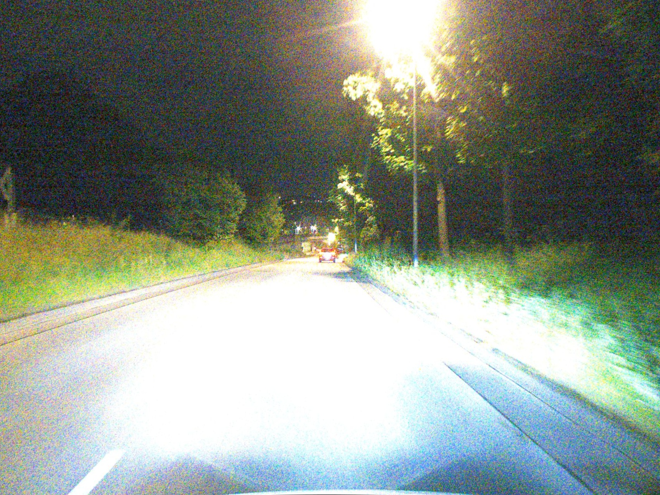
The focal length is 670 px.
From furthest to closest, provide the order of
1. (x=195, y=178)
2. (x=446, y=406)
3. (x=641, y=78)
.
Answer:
(x=195, y=178)
(x=641, y=78)
(x=446, y=406)

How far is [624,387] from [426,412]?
1.79 meters

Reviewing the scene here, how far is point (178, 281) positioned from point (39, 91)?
1500 inches

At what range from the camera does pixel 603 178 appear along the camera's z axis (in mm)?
21850

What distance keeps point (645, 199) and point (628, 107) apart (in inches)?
123

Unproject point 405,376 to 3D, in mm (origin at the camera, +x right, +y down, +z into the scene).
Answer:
(903, 1476, 8009)

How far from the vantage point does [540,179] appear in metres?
29.2

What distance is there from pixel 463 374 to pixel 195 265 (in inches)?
934

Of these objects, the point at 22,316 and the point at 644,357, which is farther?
the point at 22,316

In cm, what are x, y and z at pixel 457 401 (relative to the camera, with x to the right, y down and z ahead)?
(127, 147, 668)

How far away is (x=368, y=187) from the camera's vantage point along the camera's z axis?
36202mm

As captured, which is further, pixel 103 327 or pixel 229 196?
pixel 229 196

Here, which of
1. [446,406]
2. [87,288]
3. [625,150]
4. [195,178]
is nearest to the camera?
[446,406]

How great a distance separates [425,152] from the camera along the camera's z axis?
2449 centimetres

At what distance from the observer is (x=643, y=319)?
8.28 meters

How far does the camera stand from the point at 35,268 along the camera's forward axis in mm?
15281

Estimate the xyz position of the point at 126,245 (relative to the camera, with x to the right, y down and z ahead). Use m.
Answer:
(-7.99, -0.08, 26.01)

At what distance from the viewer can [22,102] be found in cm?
5255

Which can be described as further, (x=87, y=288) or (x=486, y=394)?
(x=87, y=288)

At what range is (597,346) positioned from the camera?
688cm

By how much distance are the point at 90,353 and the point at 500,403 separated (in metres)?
5.82

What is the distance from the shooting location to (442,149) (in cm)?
2463

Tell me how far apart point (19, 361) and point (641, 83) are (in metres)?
8.69
